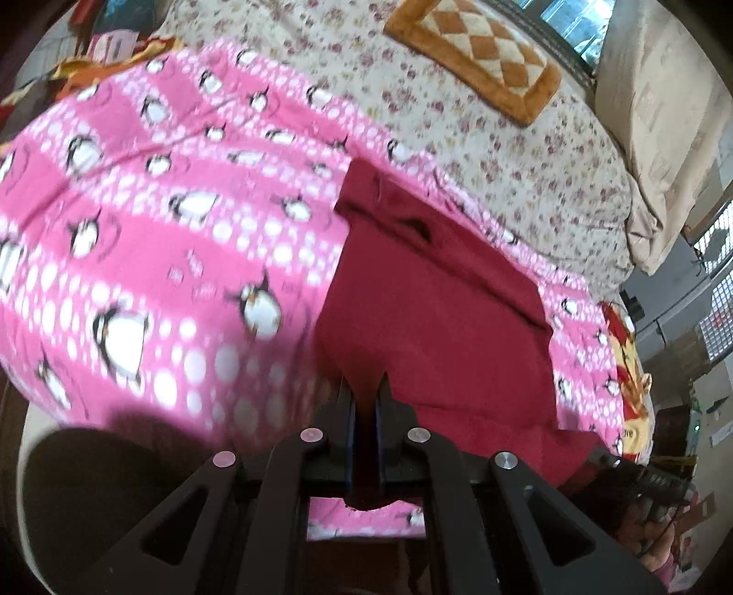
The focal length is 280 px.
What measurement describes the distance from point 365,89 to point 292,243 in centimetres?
42.6

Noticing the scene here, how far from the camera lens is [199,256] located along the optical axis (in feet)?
0.652

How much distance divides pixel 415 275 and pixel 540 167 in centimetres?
54.4

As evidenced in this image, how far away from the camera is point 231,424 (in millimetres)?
160

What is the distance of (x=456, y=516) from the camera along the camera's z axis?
0.047 metres

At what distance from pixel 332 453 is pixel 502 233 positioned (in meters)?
0.618

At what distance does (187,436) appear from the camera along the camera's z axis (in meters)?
0.143

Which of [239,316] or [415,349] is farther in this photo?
[415,349]

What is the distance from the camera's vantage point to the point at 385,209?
1.070ft

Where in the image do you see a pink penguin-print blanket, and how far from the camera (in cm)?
(151,220), 19.0 cm

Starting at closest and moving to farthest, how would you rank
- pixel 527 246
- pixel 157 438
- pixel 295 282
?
1. pixel 157 438
2. pixel 295 282
3. pixel 527 246

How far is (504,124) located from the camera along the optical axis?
492 millimetres

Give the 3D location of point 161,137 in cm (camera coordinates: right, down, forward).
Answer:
(-27.9, -23.1, 25.4)

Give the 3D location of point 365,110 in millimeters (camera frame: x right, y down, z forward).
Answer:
(-1, -384, 454)

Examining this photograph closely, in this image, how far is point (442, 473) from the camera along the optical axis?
0.061 meters

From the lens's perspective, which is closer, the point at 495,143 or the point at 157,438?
the point at 157,438

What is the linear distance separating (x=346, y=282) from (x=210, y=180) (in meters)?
0.194

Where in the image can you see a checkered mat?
[477, 55]

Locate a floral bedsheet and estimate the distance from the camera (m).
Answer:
(481, 151), 0.523 m

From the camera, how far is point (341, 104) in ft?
1.381

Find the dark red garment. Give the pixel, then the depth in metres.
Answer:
[440, 330], 0.289 metres
